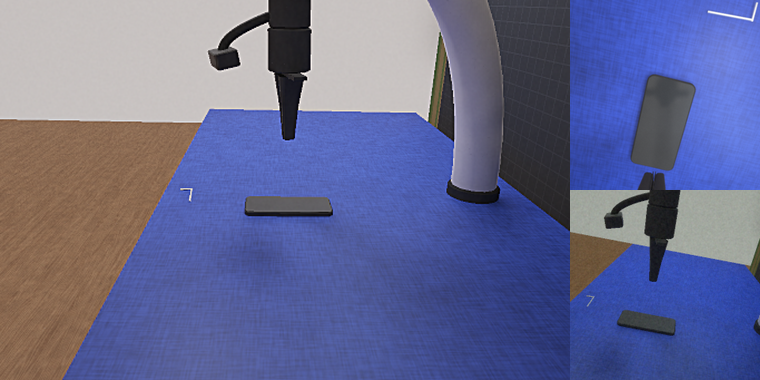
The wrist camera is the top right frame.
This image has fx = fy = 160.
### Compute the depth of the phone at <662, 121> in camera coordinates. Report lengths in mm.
Approximately 233 millimetres

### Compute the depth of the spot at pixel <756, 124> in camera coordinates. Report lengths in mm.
Approximately 238 millimetres

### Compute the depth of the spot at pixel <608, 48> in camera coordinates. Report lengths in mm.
Approximately 221 millimetres

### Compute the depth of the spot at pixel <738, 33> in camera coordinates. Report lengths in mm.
Approximately 210 millimetres

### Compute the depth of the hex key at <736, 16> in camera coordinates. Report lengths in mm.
Approximately 203 millimetres

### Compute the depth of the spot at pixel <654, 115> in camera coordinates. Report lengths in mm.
Approximately 231 millimetres

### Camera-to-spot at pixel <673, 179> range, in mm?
Approximately 264 millimetres

